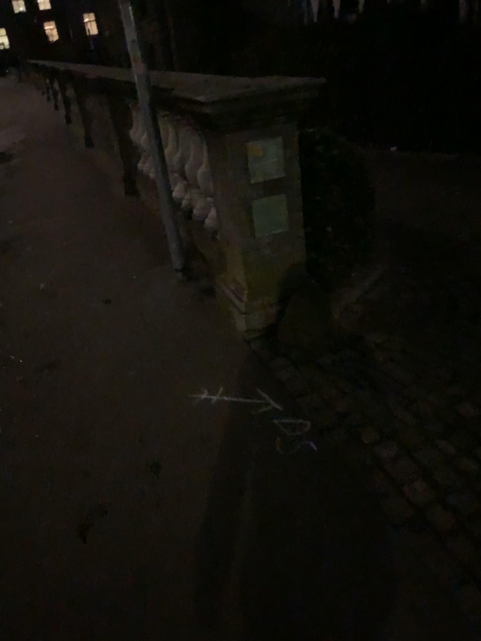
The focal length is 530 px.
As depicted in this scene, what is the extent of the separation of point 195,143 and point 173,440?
2211 millimetres

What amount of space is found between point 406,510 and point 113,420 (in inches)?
45.2

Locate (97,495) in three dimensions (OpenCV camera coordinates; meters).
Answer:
(-0.47, 0.61, 1.78)

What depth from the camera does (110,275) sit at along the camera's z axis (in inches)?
135

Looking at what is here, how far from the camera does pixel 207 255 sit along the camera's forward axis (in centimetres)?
319

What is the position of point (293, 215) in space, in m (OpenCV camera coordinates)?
(0.25, -0.45, 2.45)

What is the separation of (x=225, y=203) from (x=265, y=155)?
30 cm

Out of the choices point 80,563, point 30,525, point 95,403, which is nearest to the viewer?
point 80,563

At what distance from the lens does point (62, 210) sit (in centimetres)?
499

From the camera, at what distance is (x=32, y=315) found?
310 cm

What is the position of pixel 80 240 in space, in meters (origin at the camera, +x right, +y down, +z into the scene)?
(-1.24, -0.57, 4.15)

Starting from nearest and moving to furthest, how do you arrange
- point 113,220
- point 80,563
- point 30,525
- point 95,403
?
1. point 80,563
2. point 30,525
3. point 95,403
4. point 113,220

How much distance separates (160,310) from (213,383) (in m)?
0.80

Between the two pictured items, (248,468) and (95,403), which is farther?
(95,403)

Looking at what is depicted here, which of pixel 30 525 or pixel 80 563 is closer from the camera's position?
pixel 80 563

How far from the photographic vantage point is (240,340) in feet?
8.20

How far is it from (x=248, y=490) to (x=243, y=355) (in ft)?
2.56

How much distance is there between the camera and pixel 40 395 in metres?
2.36

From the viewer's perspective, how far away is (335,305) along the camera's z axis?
2932 mm

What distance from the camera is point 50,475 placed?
1900mm

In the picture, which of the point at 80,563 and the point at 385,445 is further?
the point at 385,445

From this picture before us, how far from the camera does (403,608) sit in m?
1.32

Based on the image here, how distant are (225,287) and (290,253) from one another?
56 centimetres
